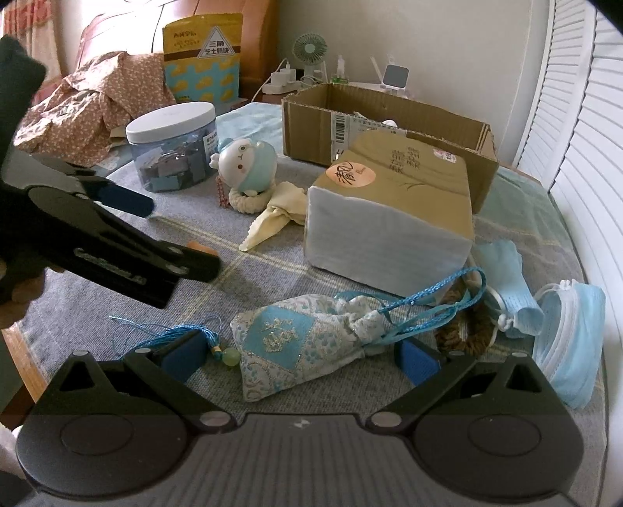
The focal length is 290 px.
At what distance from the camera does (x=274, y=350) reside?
5.09 inches

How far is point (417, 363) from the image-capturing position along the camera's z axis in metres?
0.105

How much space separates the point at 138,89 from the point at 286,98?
2.254 ft

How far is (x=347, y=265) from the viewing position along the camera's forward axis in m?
0.178

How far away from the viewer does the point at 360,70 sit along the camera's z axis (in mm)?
815

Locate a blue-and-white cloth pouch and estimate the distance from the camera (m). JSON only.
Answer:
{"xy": [300, 343], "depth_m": 0.130}

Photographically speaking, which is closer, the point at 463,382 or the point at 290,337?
the point at 463,382

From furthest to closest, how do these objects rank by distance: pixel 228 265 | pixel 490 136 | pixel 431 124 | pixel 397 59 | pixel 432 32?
1. pixel 397 59
2. pixel 432 32
3. pixel 431 124
4. pixel 490 136
5. pixel 228 265

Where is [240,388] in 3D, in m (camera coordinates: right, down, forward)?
(-0.031, 0.061, 0.134)

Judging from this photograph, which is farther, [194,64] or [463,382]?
[194,64]

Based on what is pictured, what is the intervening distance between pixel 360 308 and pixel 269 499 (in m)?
0.117

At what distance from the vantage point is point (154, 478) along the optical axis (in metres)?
0.035

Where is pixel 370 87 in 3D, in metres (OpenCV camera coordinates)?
(0.216, -0.562, 0.765)

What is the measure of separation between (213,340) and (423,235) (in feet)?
0.399

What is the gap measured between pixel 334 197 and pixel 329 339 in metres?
0.074

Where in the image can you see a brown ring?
[467, 327]

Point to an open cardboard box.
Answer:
(389,121)

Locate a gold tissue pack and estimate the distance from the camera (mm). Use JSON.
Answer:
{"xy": [393, 206], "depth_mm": 143}

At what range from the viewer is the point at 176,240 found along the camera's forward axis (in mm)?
213

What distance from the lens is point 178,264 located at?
5.68 inches

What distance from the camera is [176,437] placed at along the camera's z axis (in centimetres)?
4.7
